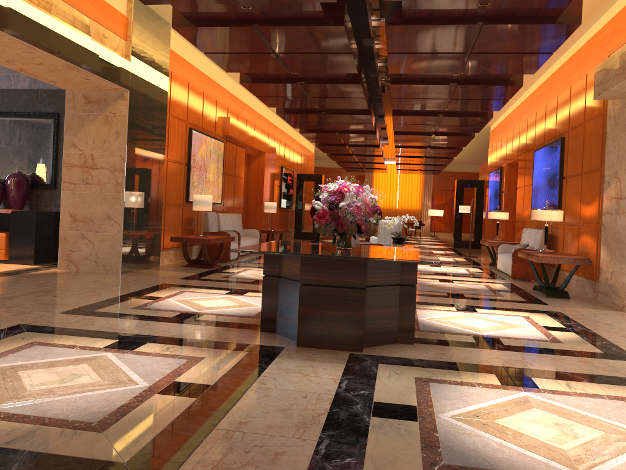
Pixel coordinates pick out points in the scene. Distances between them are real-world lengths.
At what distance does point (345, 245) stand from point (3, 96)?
7.85 meters

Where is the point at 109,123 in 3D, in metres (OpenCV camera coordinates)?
(-3.06, -1.34, 8.12)

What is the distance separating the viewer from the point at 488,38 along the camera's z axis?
6613 millimetres

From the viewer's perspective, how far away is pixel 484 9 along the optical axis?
19.6 ft

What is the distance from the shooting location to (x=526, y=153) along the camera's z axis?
1255cm

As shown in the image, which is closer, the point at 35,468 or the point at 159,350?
the point at 35,468

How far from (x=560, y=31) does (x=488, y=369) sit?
4.33m

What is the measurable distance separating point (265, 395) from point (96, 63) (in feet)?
18.7

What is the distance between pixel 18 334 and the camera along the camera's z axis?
423 cm

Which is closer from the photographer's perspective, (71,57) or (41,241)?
(71,57)

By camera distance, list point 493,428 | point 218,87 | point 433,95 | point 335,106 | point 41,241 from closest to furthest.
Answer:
point 493,428
point 41,241
point 433,95
point 335,106
point 218,87

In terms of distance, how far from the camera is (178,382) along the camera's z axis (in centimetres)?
326

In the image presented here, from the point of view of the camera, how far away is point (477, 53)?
7.26 metres

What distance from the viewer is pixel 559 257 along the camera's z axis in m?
7.52

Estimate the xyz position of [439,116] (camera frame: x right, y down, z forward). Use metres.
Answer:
(2.78, -2.12, 11.89)

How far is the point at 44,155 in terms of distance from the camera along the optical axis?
9.42m

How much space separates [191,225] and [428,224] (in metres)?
22.1

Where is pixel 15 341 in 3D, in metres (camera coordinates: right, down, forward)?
(-2.20, 0.95, 4.01)

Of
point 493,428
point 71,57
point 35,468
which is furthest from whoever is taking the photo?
point 71,57

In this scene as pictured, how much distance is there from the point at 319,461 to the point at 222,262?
27.4ft

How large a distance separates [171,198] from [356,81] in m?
3.92

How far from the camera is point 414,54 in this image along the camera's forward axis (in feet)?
24.3

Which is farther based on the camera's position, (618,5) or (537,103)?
(537,103)
